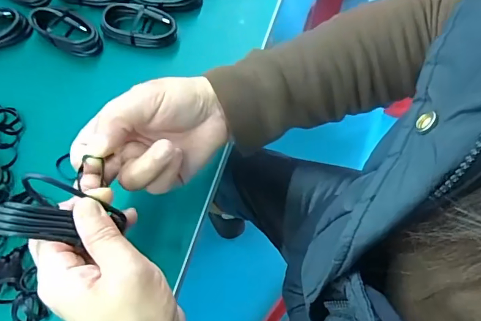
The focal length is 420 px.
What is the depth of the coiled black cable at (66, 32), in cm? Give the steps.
Endpoints: (33, 10), (99, 55)
Physical size ≈ 7.9 cm
Size in pixels = sqrt((99 - 33)^2 + (55 - 10)^2) = 80 px
Distance = focal length * physical size / size in pixels = 420 * 7.9 / 80 = 41.5 cm
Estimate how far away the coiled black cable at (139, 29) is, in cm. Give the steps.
Endpoints: (102, 17), (177, 36)
Physical size ≈ 7.7 cm
Size in pixels = sqrt((177 - 102)^2 + (36 - 17)^2) = 77 px
Distance = focal length * physical size / size in pixels = 420 * 7.7 / 77 = 42.0 cm
